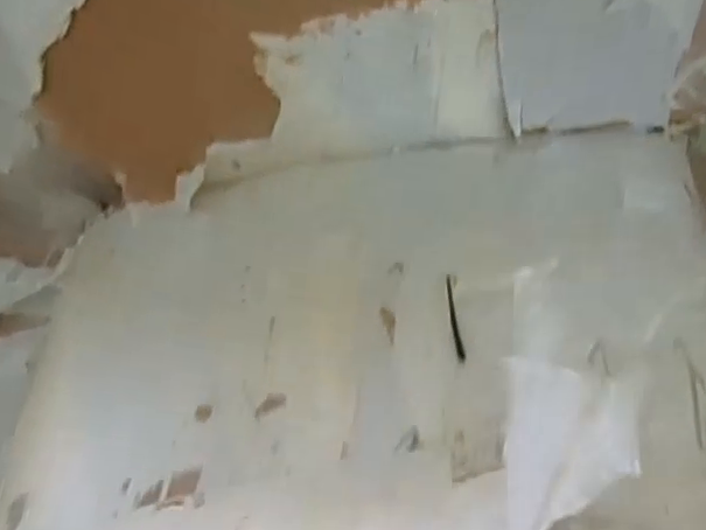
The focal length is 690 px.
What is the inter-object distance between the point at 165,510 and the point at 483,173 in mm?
413

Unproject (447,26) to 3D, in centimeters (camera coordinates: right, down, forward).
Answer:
(8.7, -21.0, 62.0)

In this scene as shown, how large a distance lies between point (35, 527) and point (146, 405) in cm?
11.9

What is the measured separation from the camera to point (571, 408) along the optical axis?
0.40 meters

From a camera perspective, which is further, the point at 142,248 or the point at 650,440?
the point at 142,248

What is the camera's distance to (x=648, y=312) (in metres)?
0.53

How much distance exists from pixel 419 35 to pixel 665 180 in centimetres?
26.4

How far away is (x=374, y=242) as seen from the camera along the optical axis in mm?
651

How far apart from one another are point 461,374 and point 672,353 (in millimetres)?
171

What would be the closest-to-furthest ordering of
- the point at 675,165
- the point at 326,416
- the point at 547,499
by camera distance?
the point at 547,499 → the point at 326,416 → the point at 675,165

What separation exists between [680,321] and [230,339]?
0.39 metres

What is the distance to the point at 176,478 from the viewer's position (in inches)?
21.61

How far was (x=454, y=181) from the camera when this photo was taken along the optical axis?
68.1cm

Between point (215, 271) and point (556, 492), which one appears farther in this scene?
point (215, 271)

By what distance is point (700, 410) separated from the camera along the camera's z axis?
1.610 ft

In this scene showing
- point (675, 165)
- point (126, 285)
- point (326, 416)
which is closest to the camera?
point (326, 416)

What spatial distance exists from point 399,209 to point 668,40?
0.28 m

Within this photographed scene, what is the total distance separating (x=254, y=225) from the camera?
695 millimetres

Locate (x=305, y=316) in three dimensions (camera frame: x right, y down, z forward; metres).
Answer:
(-0.039, 0.047, 0.618)

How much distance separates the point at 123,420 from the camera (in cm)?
59.4

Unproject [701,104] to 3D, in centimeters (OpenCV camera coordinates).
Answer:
(33.6, -15.5, 63.1)

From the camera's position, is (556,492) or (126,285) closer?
(556,492)

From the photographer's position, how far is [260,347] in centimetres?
60.8
